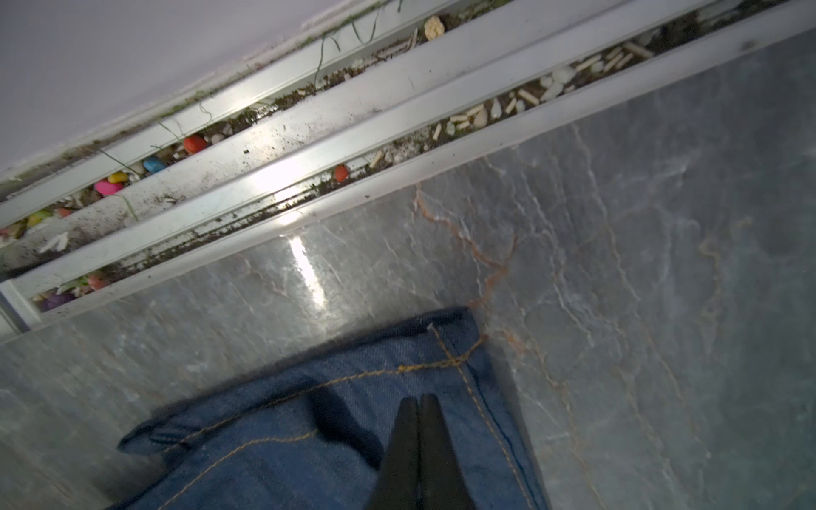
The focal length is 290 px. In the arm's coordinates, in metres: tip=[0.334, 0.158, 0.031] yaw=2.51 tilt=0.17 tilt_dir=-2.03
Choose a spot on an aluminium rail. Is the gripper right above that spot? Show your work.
Aluminium rail: at (310, 151)
Where the gripper would land: (410, 377)
Offset right in the image ≈ -0.040 m
Offset up in the image ≈ 0.078 m
Image right, in the arm's axes = (cos(yaw), sin(yaw)) = (cos(2.51), sin(2.51)) = (-0.807, 0.590)
Image up, in the arm's axes = (-sin(yaw), cos(yaw)) = (-0.590, -0.807)
Move = offset right · image right + offset up · image up = -0.040 · (-0.807, 0.590) + 0.078 · (-0.590, -0.807) = (-0.014, -0.087) m
New position = tip + move = (0.334, 0.158) + (-0.014, -0.087) = (0.320, 0.071) m
Distance to move = √((-0.014)² + (-0.087)²) = 0.088 m
Lined up (within 0.02 m)? 0.088 ≥ 0.02, so no
